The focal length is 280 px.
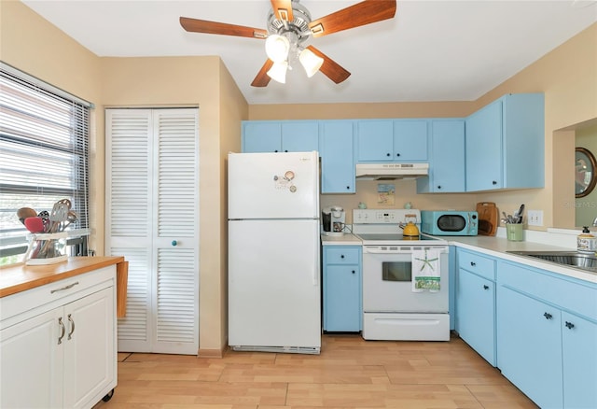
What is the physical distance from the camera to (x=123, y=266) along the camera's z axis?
1844 mm

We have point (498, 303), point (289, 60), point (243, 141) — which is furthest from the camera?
point (243, 141)

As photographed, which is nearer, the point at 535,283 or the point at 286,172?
the point at 535,283

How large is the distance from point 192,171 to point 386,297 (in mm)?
2051

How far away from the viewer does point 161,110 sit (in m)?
2.33

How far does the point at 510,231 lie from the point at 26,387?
3.40 meters

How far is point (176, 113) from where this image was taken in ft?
7.63

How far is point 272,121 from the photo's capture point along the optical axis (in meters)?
3.03

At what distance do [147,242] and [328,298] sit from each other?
5.49 ft

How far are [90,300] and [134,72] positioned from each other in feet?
5.93

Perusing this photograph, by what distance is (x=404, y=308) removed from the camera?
2.53 metres

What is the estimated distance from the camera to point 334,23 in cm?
131

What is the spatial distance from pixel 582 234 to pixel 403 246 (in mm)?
1168

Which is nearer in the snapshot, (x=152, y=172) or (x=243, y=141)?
(x=152, y=172)

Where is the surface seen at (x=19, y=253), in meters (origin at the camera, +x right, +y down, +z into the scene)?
(-1.70, 0.30, 1.69)

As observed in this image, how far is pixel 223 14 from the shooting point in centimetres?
177

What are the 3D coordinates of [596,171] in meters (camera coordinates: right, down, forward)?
(2.39, -0.27, 2.23)

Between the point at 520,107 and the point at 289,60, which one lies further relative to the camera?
the point at 520,107

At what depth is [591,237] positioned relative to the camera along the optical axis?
1753mm

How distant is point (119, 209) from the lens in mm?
2320

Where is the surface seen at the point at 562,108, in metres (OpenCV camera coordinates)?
(2.03, -0.73, 2.13)

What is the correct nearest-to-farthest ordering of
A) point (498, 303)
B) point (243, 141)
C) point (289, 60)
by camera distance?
point (289, 60) < point (498, 303) < point (243, 141)

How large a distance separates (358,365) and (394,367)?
27 cm
